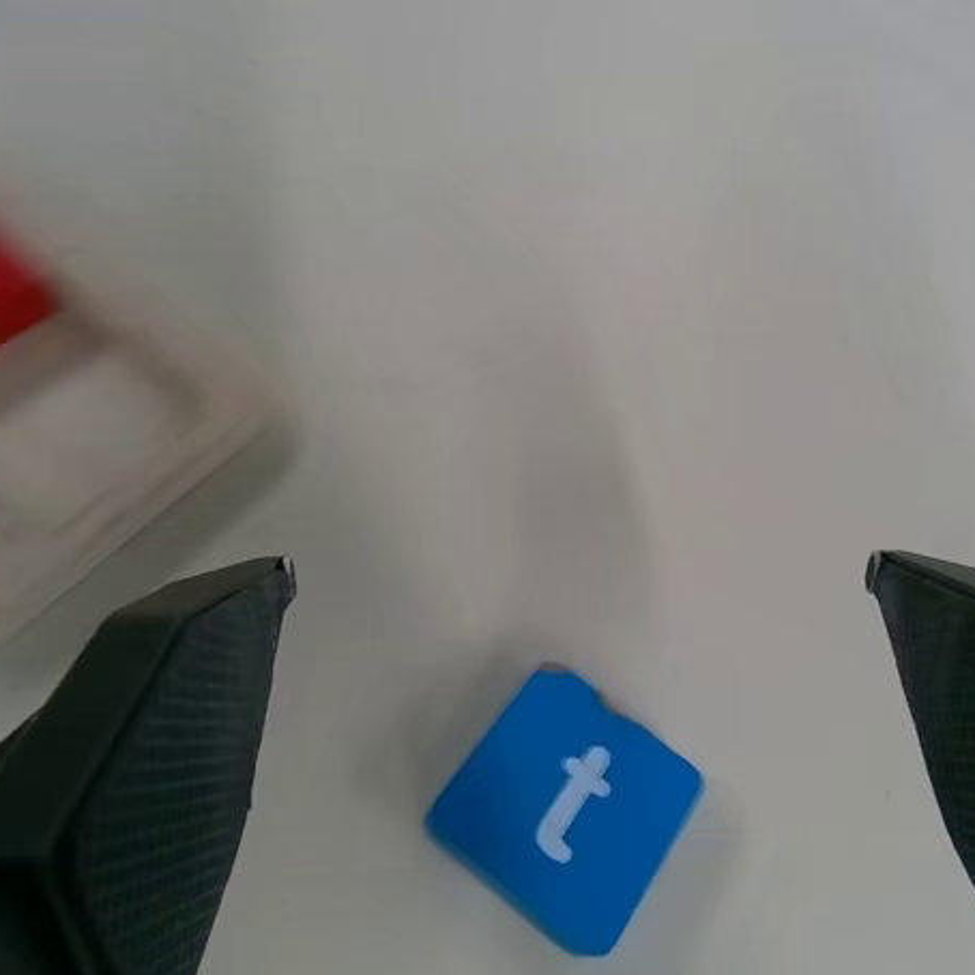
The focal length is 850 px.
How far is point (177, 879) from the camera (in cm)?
6.9
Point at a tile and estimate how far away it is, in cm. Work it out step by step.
Location: (568, 808)
Endpoints: (504, 899), (639, 724)
Span in pixels = √((639 - 504)² + (899 - 724)²) = 221 px
True span ≈ 3.4 cm
Distance = focal length × true span / span in pixels = 850 × 3.4 / 221 = 13.1 cm
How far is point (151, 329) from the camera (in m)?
0.15
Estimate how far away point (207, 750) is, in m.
0.07
